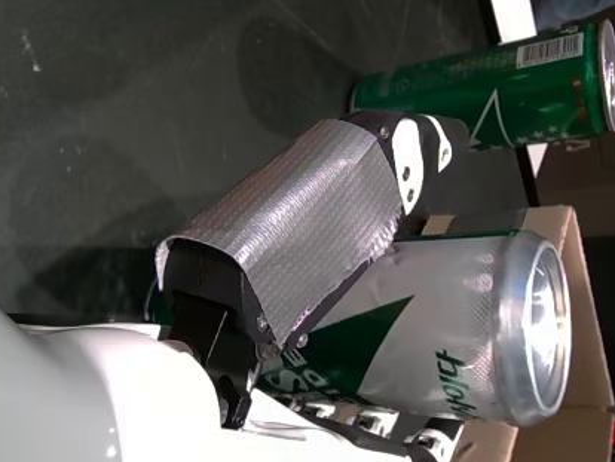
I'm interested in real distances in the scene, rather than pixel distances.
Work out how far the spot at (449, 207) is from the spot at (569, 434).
192 millimeters

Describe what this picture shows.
A robotic hand with a grey textured covering grips a silver and green drink can, with a green can on a dark surface and an open cardboard box nearby.

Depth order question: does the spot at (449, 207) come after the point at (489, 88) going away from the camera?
yes

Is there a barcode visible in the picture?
Yes, a barcode is visible on the can at the upper right.

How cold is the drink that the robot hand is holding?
Can't tell from a photo.

